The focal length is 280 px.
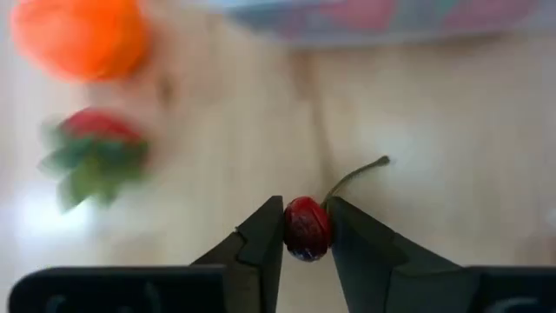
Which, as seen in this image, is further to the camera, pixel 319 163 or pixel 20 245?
pixel 20 245

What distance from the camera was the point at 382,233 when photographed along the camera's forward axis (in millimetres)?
74

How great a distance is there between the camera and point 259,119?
126 mm

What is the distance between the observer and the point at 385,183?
0.365 ft

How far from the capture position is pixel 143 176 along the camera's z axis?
131 millimetres

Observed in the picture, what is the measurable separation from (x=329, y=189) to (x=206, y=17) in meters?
0.103

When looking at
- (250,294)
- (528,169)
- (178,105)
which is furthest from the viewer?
(178,105)

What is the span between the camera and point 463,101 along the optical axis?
0.356 feet

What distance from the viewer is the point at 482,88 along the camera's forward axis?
108 mm

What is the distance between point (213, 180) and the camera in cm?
12.7

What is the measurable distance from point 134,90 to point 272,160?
0.082m

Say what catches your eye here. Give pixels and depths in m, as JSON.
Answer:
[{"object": "orange fruit", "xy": [80, 36], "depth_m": 0.109}, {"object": "small dark red cherry", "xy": [306, 229], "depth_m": 0.093}, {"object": "strawberry", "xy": [94, 149], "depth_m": 0.111}]

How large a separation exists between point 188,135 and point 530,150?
5.46 inches

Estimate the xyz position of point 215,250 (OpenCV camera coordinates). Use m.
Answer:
(-0.015, 0.021, 0.064)

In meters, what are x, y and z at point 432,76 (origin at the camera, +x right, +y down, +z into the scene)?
(0.061, -0.033, 0.112)

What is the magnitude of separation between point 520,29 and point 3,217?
25.9cm

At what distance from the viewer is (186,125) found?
0.134m
